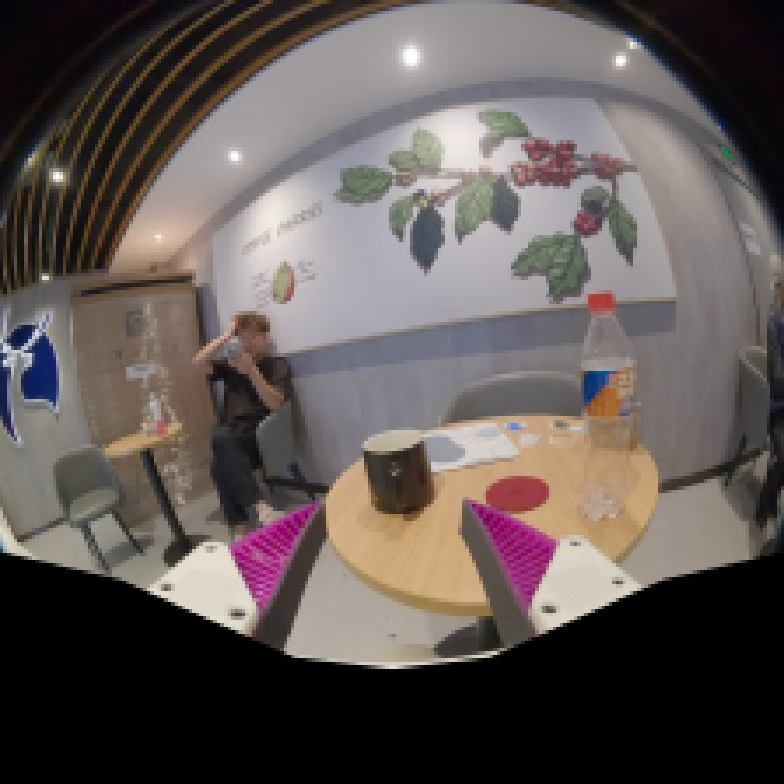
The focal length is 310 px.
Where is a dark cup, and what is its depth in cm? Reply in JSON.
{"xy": [397, 470], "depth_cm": 38.0}
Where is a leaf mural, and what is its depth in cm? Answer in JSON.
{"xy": [491, 194], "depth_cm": 115.6}
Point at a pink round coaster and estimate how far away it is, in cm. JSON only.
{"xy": [519, 495], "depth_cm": 37.1}
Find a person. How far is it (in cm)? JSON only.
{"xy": [239, 393], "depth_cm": 178.5}
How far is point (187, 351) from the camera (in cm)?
219.5
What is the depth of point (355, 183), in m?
1.413
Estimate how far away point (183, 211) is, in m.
1.765
